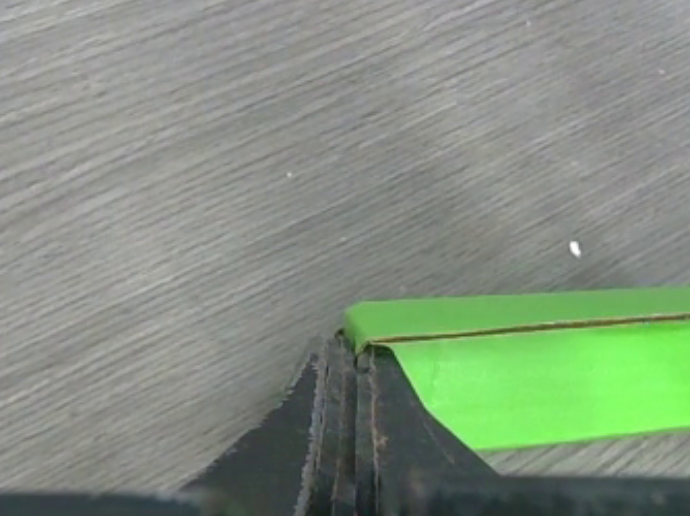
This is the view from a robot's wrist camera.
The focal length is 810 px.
The card at pixel (639, 374) is at a depth of one hundred sixty-three millimetres.
The distance from the camera to the spot at pixel (399, 133) is two hundred sixty-one millimetres.
The scene depth at the spot at pixel (360, 380) is one hundred twenty-three millimetres.
The spot at pixel (666, 81) lies at roughly two hundred ninety-one millimetres from the camera.
The spot at pixel (647, 46) lies at roughly two hundred ninety-four millimetres from the camera.
The estimated depth of the spot at pixel (81, 240) from the camera is two hundred twenty-nine millimetres.
From the lens, the spot at pixel (660, 217) is about two hundred seventy-three millimetres away.
